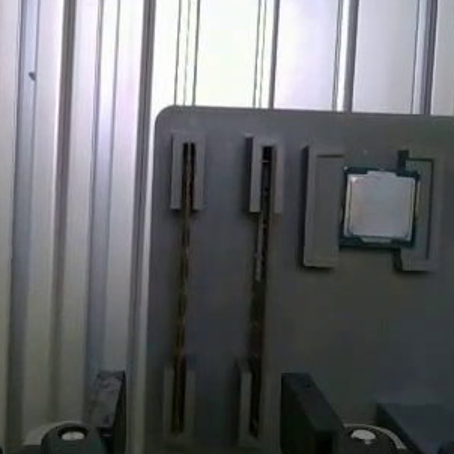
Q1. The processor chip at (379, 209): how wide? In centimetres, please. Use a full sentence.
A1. The physical width of the processor chip at (379, 209) comes out to 3 centimetres.

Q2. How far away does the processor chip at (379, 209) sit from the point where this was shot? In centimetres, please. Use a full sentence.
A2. From where the picture was taken, the processor chip at (379, 209) is about 28 centimetres away.

